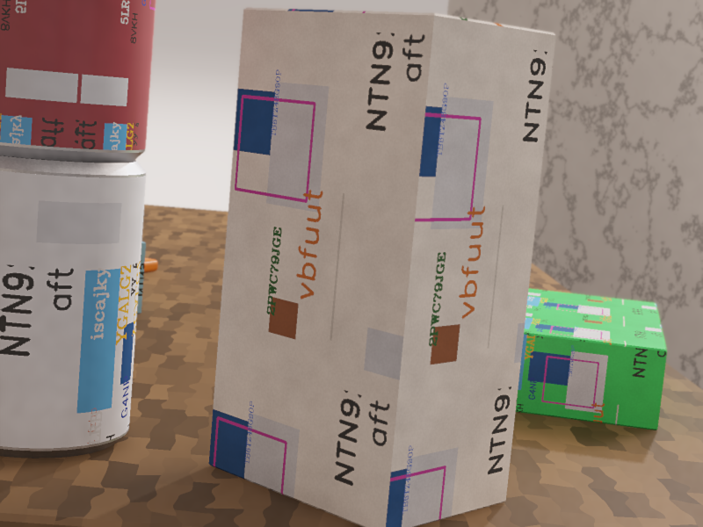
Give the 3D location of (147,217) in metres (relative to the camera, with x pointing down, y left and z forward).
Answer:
(-0.047, 0.208, 1.316)

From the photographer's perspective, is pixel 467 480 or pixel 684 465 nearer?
pixel 467 480

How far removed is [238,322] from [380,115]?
0.100 metres

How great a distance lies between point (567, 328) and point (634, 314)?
0.273ft

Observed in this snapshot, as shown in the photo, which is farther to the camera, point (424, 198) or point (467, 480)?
point (467, 480)

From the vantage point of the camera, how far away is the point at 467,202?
429 mm

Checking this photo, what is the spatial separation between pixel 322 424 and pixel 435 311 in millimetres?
57

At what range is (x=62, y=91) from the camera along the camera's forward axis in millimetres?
456

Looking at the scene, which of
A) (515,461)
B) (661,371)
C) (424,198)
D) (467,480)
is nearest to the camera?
(424,198)

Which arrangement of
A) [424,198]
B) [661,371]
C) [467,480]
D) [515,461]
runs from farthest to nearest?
[661,371] > [515,461] > [467,480] > [424,198]

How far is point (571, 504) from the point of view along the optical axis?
18.82 inches

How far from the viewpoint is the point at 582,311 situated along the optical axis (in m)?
0.692

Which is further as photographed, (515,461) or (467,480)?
(515,461)

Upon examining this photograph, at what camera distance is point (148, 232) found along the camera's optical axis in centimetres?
119.2

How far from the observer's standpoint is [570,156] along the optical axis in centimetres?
503.1

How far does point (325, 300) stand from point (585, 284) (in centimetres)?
457.5

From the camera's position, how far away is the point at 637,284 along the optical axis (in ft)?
15.240

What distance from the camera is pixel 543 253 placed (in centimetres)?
518.3

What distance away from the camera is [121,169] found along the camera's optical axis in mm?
477

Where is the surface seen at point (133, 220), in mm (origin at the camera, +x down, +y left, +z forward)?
(-16, 82, 485)

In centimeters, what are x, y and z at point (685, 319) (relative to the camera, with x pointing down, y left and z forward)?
(19.0, -114.1, 440.8)

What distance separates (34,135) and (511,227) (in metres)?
0.171

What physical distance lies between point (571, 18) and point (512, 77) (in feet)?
15.631
